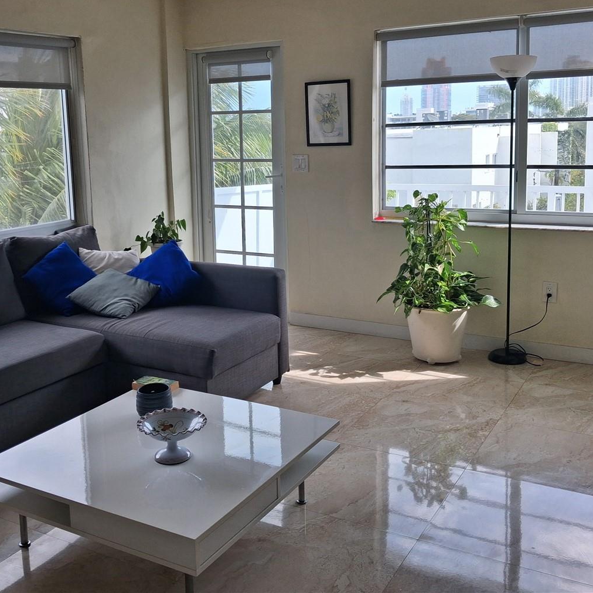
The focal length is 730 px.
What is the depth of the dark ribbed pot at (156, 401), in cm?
291.8
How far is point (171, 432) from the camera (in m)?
2.467
